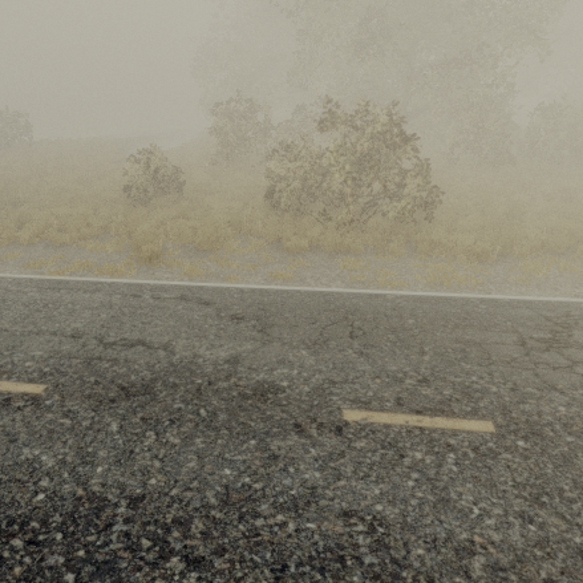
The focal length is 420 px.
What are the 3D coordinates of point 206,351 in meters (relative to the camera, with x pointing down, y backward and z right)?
(0.91, -6.63, -1.34)

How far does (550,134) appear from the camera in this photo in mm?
18924

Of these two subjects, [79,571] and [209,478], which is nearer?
[79,571]

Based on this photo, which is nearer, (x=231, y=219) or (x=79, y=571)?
(x=79, y=571)

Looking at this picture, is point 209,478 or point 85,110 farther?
point 85,110

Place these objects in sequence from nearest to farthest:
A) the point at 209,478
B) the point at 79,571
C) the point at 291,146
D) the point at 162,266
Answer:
the point at 79,571, the point at 209,478, the point at 162,266, the point at 291,146

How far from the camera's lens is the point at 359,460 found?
15.8ft

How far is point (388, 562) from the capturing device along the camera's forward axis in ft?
12.8

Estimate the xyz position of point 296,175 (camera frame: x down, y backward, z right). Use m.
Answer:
(-3.52, -12.62, 0.13)

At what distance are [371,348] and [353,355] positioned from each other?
339mm

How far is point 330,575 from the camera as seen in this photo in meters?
3.80

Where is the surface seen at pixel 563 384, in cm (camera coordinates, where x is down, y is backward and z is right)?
(122, -592, 364)

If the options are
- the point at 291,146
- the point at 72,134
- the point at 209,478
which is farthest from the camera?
the point at 72,134

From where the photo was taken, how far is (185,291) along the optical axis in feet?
28.3

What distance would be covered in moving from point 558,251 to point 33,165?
909 inches

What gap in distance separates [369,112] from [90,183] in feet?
41.0

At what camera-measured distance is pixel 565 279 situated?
30.7 feet

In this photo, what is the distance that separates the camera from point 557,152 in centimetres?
1815

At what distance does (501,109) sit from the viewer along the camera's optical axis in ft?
58.4

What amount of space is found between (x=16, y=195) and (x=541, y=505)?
19.0 metres

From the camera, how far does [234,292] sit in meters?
8.55

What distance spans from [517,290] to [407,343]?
3.59 m
